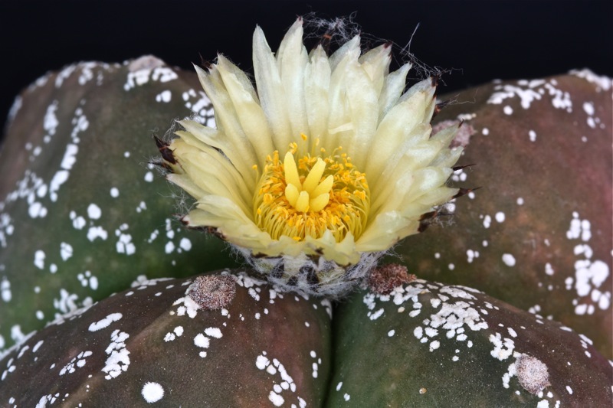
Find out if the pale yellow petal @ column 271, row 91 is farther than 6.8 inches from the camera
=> no
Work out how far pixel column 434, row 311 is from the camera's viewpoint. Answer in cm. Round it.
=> 11 centimeters from the camera.
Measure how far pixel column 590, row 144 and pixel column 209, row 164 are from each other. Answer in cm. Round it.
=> It's about 5 centimeters.
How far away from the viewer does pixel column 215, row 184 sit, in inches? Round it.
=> Maybe 4 inches.
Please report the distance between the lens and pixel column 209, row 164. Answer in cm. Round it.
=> Estimated at 11 centimeters.
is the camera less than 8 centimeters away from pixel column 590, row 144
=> no
